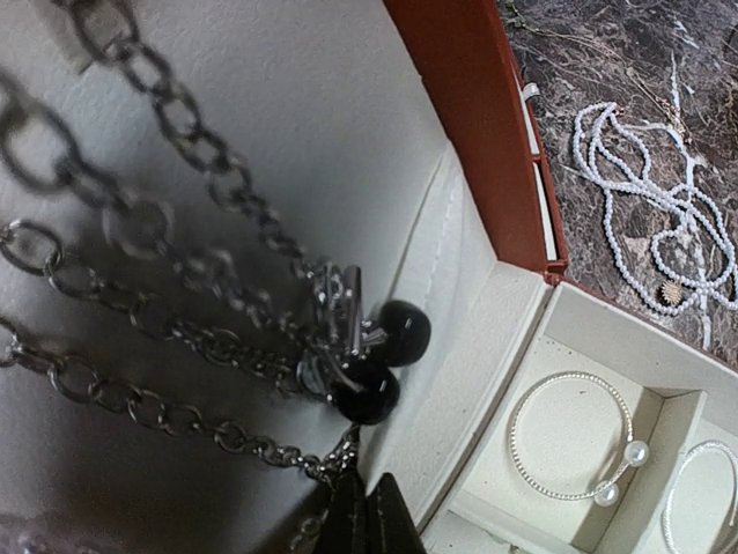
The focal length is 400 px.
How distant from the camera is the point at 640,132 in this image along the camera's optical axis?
203 mm

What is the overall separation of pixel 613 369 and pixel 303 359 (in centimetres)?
14.5

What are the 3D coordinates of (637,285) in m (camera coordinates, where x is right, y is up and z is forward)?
(0.135, -0.004, 0.168)

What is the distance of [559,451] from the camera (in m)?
0.14

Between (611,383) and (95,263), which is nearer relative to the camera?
(95,263)

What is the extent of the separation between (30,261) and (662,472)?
193 millimetres

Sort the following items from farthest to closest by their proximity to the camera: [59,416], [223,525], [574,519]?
1. [574,519]
2. [223,525]
3. [59,416]

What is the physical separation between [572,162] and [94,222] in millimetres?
231

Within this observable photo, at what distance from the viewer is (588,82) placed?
22.5 cm

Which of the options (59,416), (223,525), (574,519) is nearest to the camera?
(59,416)

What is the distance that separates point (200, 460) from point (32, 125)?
0.06 metres

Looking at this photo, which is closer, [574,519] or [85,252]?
[85,252]

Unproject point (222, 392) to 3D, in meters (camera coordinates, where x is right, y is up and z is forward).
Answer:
(-0.025, -0.020, 0.063)

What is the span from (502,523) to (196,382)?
0.14 metres

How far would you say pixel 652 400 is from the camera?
139mm

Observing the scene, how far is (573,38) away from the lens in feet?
0.80

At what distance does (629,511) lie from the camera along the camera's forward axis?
0.392 feet

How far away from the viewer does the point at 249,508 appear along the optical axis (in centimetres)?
6.8

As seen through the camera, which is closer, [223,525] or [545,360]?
[223,525]

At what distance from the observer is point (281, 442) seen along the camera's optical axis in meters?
0.07

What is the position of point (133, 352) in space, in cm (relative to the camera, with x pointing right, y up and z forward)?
(-3.5, -1.1, 5.1)

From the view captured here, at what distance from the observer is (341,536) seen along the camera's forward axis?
6.3 centimetres

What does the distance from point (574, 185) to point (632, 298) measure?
7.1 centimetres
